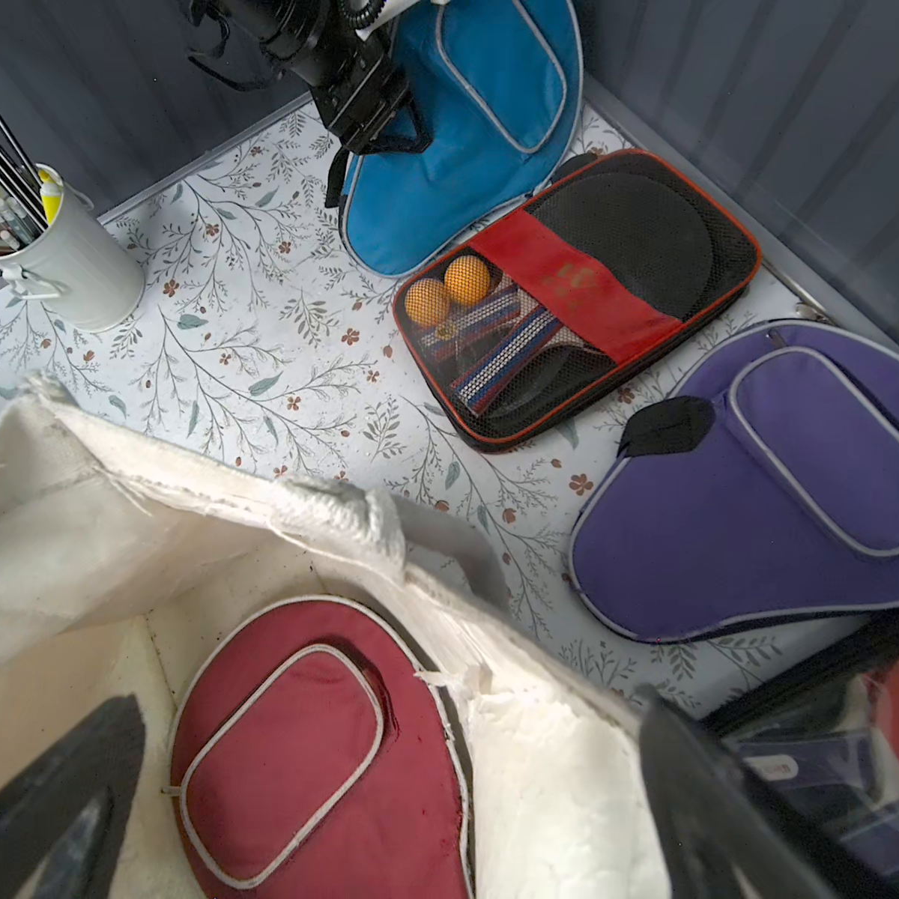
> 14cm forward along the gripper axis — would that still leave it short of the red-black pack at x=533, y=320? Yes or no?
Yes.
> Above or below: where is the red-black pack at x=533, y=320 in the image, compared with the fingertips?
Above.
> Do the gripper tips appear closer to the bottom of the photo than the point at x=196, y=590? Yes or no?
Yes.
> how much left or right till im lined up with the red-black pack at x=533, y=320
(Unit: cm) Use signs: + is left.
-10.9
